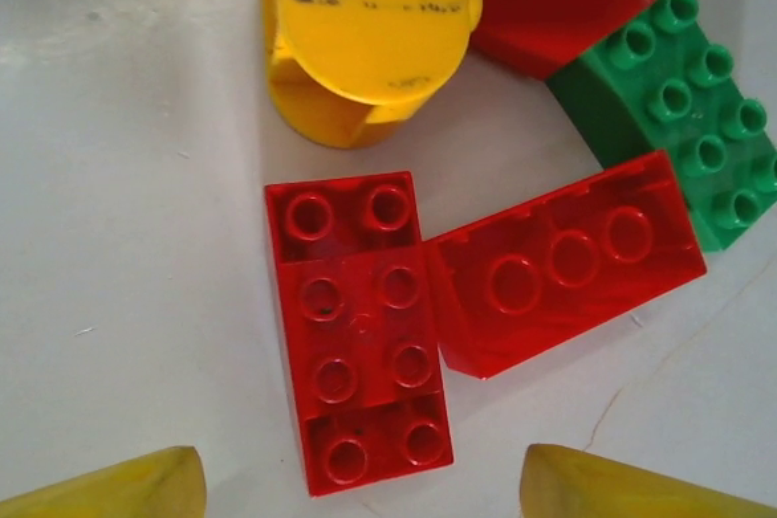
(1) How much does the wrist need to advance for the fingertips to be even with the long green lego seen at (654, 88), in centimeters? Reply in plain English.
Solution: Only counting the approach direction, the long green lego seen at (654, 88) is forward of the fingertip plane by 6.6cm.
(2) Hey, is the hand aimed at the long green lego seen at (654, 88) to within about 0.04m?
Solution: no
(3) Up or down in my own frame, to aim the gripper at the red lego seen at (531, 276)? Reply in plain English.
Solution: In the gripper's frame, the vertical direction toward the red lego seen at (531, 276) is up.
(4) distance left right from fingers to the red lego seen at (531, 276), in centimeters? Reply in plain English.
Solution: Seen from the wrist camera, the red lego seen at (531, 276) is offset from the fingertips by 3.8cm right.
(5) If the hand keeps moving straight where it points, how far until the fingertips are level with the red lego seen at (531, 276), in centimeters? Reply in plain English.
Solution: The remaining forward travel before the fingers are even with the red lego seen at (531, 276) is 3.5cm.
